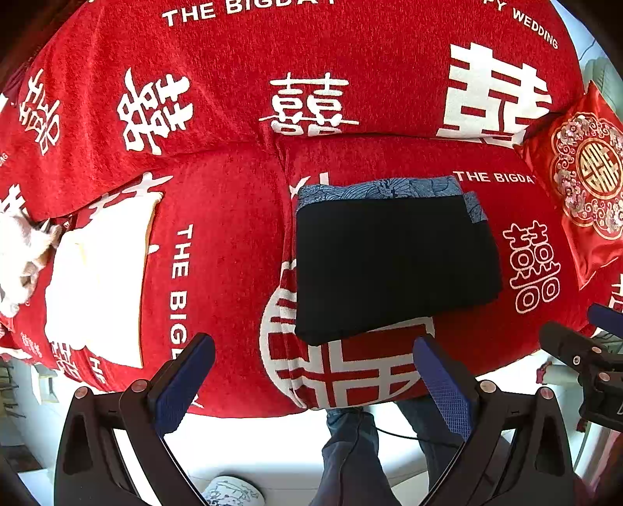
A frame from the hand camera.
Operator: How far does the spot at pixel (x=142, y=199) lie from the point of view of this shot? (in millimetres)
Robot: 426 millimetres
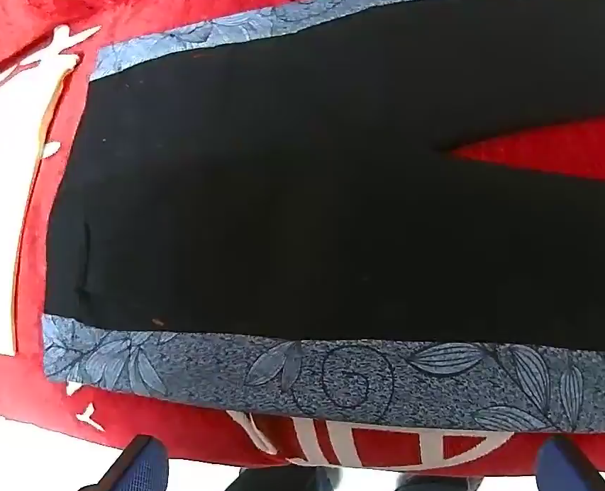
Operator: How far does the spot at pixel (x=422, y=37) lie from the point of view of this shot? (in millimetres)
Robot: 324 millimetres
